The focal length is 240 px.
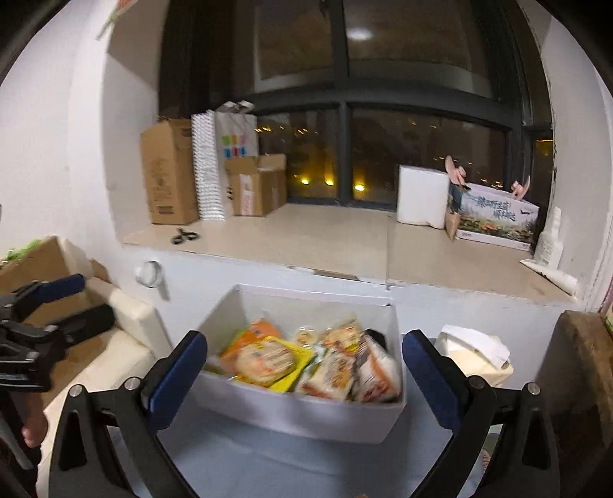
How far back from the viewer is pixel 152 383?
0.215ft

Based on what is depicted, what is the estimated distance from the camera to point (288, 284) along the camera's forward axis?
481 millimetres

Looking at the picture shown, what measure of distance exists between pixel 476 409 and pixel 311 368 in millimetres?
281

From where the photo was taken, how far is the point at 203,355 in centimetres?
10.2

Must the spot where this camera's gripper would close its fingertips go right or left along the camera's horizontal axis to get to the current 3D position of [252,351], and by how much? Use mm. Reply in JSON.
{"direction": "left", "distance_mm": 71}

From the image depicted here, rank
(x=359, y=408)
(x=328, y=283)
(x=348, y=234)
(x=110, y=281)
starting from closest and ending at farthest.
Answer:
(x=359, y=408) < (x=328, y=283) < (x=348, y=234) < (x=110, y=281)

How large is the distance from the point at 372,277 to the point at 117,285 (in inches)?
42.26

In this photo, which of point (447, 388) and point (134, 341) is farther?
point (134, 341)

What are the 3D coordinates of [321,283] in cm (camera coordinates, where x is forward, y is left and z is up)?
(45.4, -3.7, -3.5)

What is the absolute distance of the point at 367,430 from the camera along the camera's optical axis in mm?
224

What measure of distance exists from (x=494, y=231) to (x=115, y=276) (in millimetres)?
1445

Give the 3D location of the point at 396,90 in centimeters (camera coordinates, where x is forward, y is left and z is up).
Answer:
(62.4, -33.9, 62.6)

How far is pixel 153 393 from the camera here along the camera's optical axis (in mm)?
62

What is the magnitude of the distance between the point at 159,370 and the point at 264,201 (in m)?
0.767

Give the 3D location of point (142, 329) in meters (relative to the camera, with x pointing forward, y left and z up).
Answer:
(0.699, 0.585, -0.237)

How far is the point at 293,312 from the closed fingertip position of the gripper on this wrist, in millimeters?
293

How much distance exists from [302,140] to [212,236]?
1.806ft

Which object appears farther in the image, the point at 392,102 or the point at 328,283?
the point at 392,102

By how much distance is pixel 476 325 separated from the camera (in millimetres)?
367

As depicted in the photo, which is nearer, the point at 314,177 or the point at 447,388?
the point at 447,388

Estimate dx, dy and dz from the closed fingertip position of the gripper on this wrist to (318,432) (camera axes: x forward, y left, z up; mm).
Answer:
(118, -21, -178)

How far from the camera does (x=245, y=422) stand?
286mm

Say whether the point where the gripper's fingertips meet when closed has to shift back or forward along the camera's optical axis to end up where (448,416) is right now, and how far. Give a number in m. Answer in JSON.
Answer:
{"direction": "back", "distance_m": 0.068}

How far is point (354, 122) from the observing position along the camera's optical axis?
0.769 metres

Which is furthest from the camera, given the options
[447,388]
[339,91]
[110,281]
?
[110,281]

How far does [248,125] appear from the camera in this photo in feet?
2.699

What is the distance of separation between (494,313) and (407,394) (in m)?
0.240
